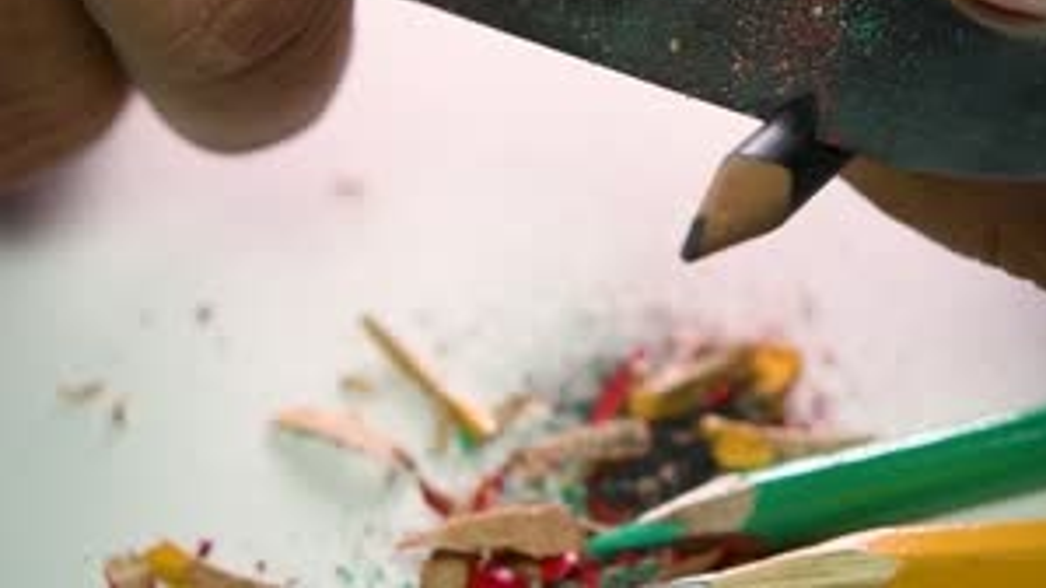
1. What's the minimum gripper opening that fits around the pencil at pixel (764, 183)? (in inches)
Roughly 0.3 inches.
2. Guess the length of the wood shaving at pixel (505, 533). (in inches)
Roughly 0.7 inches.
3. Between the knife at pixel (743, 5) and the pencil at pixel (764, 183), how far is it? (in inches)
Roughly 0.8 inches.
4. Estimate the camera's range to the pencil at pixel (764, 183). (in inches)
Roughly 11.5 inches.
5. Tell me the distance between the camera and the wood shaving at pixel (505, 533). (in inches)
Roughly 12.8 inches.
